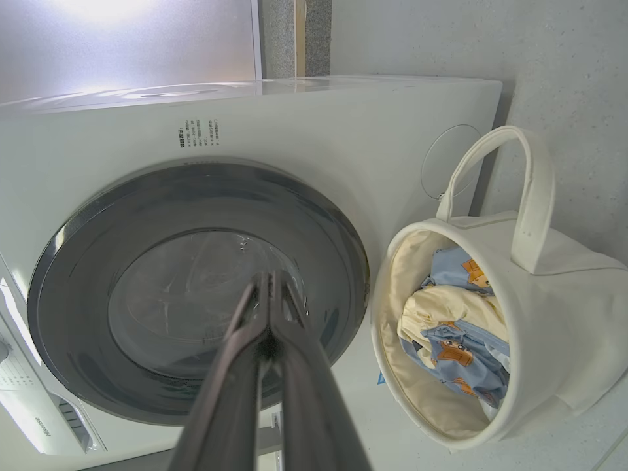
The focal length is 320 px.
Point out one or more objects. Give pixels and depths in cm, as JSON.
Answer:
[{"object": "door", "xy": [195, 288], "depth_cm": 48.3}, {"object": "basket", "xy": [574, 314], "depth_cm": 32.2}]

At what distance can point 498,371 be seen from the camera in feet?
1.329

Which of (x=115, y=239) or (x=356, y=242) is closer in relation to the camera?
(x=115, y=239)

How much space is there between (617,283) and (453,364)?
0.638ft

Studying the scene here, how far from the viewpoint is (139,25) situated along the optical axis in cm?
69.5

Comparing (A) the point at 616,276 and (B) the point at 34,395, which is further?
(B) the point at 34,395

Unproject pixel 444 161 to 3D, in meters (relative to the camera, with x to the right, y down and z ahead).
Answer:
(0.187, -0.107, 0.492)

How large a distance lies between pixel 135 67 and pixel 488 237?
83.4 cm

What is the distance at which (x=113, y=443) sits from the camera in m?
0.567

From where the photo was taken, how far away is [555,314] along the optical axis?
317 millimetres

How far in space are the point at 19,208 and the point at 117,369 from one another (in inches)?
10.77

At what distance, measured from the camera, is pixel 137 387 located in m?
0.486

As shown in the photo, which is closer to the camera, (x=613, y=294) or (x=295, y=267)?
(x=613, y=294)

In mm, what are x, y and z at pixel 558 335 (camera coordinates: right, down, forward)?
(221, 92, 315)

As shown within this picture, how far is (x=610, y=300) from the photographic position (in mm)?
335

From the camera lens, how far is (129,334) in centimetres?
46.8

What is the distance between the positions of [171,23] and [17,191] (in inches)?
23.22

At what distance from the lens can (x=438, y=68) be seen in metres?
0.556
